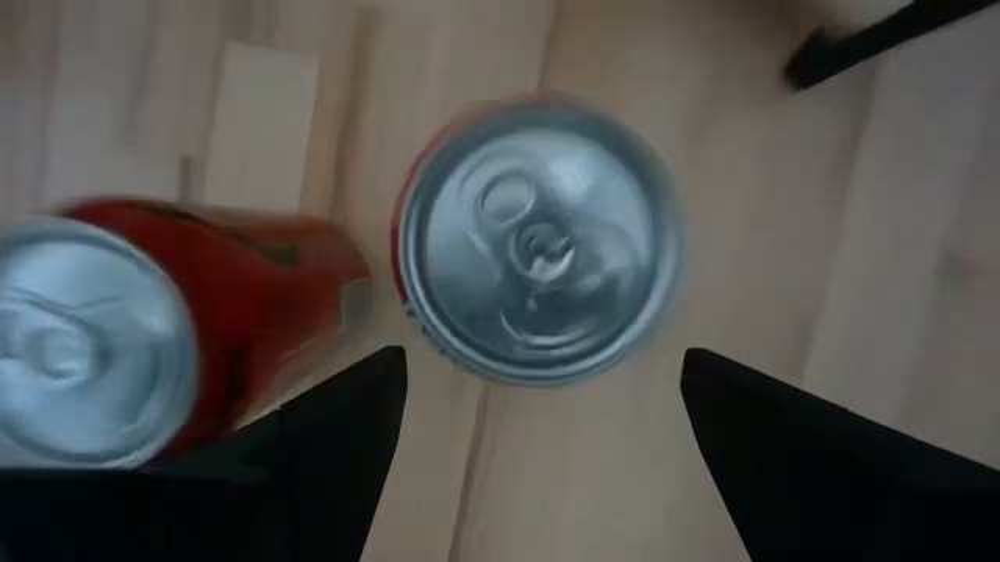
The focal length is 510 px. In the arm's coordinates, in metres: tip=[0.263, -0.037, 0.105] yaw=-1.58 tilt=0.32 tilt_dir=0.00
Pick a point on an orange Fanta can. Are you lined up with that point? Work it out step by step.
Orange Fanta can: pixel (538, 242)
Where the gripper would land: (550, 373)
Gap right in the image ≈ -0.002 m
Gap up in the image ≈ 0.028 m
Image right, in the arm's axes = (cos(yaw), sin(yaw)) = (cos(-1.58), sin(-1.58)) = (-0.009, -1.000)
Image up, in the arm's axes = (-sin(yaw), cos(yaw)) = (1.000, -0.009)
Move = gap right × image right + gap up × image up = -0.002 × (-0.009, -1.000) + 0.028 × (1.000, -0.009) = (0.028, 0.002) m
Target = tip + move = (0.263, -0.037) + (0.028, 0.002) = (0.291, -0.035) m
Length of the move = √(0.028² + 0.002²) = 0.028 m
Lined up (within 0.02 m)? 0.028 ≥ 0.02, so no
